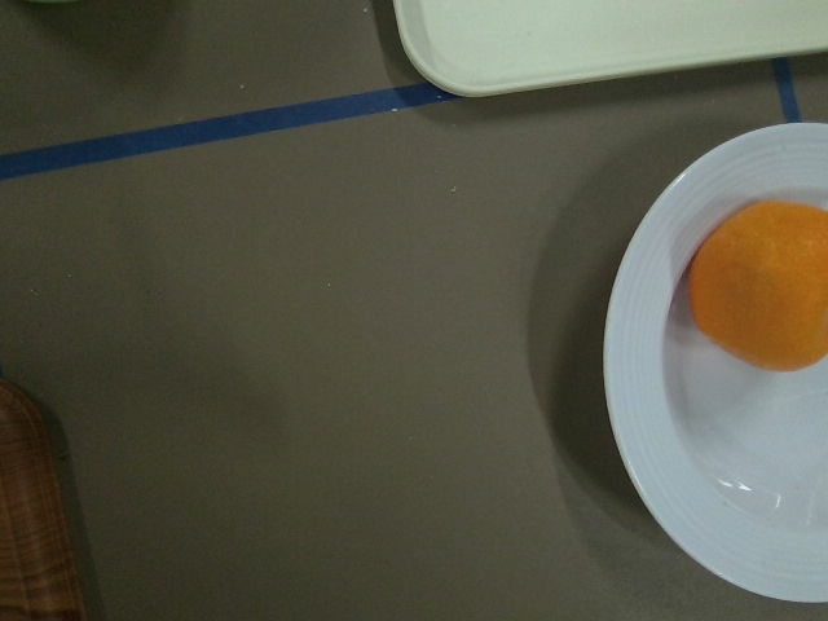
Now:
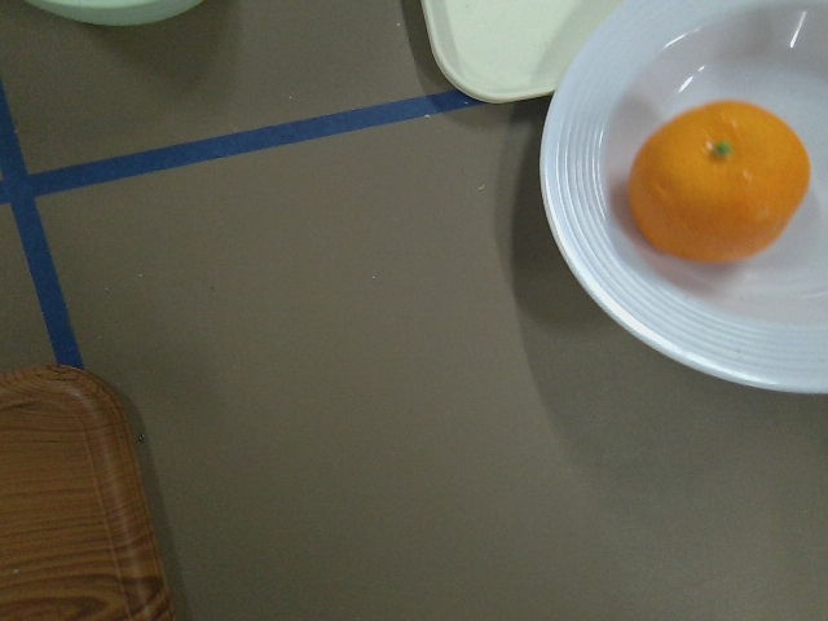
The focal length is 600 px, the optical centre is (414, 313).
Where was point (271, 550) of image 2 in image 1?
[203, 584]
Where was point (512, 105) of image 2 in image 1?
[491, 100]
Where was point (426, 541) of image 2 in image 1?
[378, 581]
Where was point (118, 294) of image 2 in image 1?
[44, 296]
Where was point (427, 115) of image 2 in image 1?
[394, 109]
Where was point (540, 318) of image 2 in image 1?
[515, 336]
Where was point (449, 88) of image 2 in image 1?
[420, 81]
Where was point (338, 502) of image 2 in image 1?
[280, 534]
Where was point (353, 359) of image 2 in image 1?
[303, 375]
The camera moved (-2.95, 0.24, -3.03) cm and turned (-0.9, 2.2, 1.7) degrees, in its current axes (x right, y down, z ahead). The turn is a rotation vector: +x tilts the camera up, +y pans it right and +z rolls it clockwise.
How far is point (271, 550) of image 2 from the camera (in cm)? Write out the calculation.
Match in image 1: (203, 584)
Lens distortion: small
Corrected for the turn = (203, 584) rotated by (0.9, -2.2, -1.7) degrees = (186, 583)
Shift in x = 186 - 271 = -85 px
Pixels from centre = 186 - 414 = -228 px
Depth = (focal length * move right - pixels from centre * move ahead) / shift = (600 * (-2.95) - (-228) * (-3.03)) / (-85) = (-1770 - 690.84) / (-85) = -2460.84 / (-85) = 29.0 cm
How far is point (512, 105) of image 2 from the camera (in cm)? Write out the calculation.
Match in image 1: (491, 100)
Lens distortion: small
Corrected for the turn = (491, 100) rotated by (0.9, -2.2, -1.7) degrees = (462, 88)
Shift in x = 462 - 512 = -50 px
Pixels from centre = 462 - 414 = 48 px
Depth = (focal length * move right - pixels from centre * move ahead) / shift = (600 * (-2.95) - 48 * (-3.03)) / (-50) = (-1770 - (-145.44)) / (-50) = -1624.56 / (-50) = 32.5 cm
